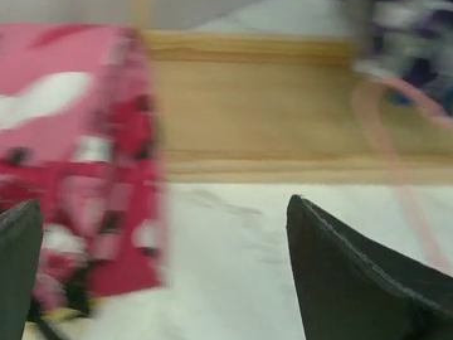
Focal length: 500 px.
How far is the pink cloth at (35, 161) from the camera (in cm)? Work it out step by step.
Real size ≈ 26.3 cm
Endpoints: (27, 24), (44, 310)
Size in pixels = √((44 − 27)² + (310 − 24)²) = 287 px
Depth = focal length × real size ÷ size in pixels = 500 × 26.3 ÷ 287 = 45.8 cm
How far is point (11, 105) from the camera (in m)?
0.439
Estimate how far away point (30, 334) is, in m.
0.520
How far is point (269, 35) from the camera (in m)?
0.770
